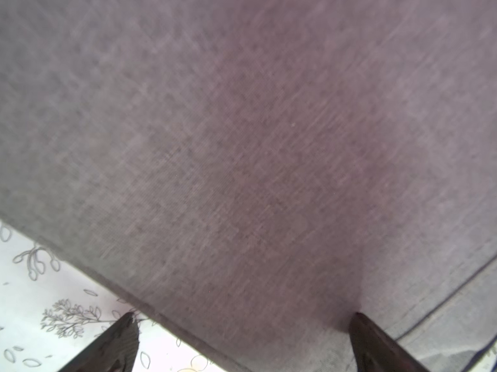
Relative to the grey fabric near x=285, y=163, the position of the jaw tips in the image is lower.
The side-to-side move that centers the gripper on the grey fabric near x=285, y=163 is 1.2 centimetres right.
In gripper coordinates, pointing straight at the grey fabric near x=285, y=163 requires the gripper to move up.
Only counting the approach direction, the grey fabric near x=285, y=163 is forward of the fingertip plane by 0.9 centimetres.
